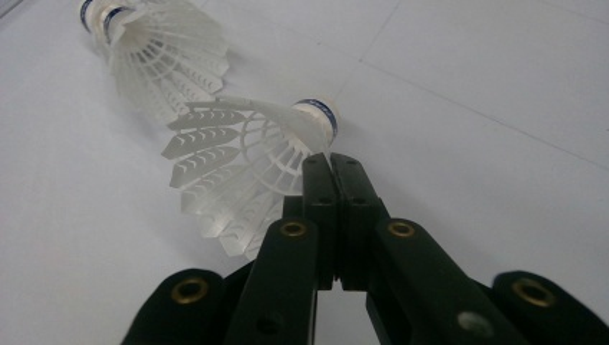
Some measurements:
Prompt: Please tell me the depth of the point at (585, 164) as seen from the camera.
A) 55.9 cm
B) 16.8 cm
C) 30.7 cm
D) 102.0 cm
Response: B)

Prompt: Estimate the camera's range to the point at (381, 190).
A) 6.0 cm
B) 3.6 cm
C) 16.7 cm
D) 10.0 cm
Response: C)

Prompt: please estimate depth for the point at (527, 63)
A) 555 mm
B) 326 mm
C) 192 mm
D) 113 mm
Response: C)

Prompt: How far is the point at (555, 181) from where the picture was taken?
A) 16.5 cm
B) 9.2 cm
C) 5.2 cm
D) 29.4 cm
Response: A)

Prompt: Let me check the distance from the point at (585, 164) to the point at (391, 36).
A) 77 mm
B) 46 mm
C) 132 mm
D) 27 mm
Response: C)

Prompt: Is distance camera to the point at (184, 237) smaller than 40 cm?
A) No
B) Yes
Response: B)

